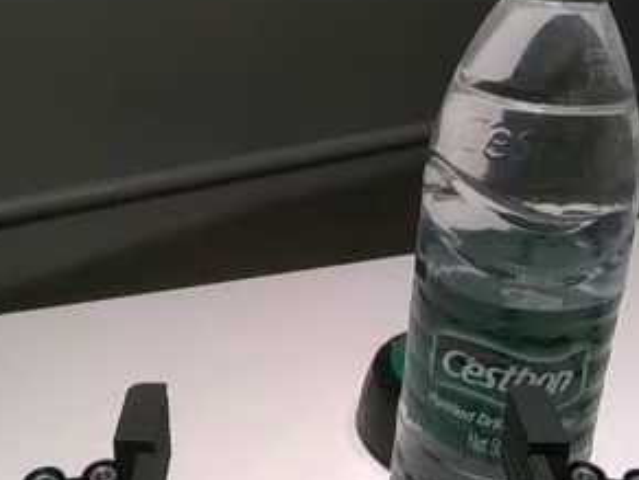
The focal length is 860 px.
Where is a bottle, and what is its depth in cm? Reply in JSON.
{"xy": [530, 183], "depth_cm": 23.7}
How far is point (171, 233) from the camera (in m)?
1.02
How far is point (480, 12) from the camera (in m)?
1.13
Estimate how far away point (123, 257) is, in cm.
99.9
